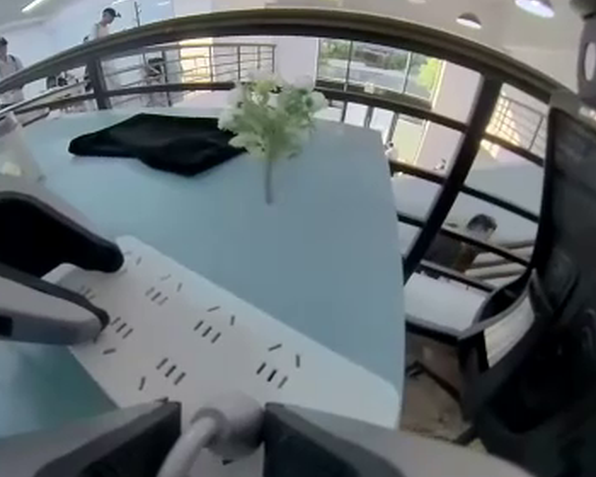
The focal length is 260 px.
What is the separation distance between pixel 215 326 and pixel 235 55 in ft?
20.35

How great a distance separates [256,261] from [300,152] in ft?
0.86

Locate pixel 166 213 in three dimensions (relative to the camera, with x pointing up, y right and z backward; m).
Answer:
(0.030, -0.140, -0.253)

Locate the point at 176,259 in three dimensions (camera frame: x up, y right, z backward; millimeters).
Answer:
(-17, -104, -204)

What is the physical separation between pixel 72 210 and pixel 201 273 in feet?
0.36

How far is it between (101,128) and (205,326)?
2.085 ft

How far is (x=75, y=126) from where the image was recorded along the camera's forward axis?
51.6cm

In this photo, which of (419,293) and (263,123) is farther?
(419,293)

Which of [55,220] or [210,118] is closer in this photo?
[55,220]

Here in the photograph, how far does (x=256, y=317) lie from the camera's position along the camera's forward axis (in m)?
0.14

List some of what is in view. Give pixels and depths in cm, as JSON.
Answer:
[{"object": "plug", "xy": [223, 433], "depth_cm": 8.2}]

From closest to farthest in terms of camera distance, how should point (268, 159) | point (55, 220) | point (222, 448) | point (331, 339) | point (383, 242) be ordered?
point (222, 448), point (55, 220), point (331, 339), point (383, 242), point (268, 159)

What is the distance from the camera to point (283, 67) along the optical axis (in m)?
5.58

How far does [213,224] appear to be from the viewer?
0.25 m

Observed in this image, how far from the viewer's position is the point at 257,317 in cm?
14.1

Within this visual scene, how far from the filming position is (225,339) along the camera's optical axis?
12.6 centimetres

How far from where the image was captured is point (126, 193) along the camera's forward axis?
0.28 metres

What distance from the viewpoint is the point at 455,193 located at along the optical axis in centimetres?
82.9
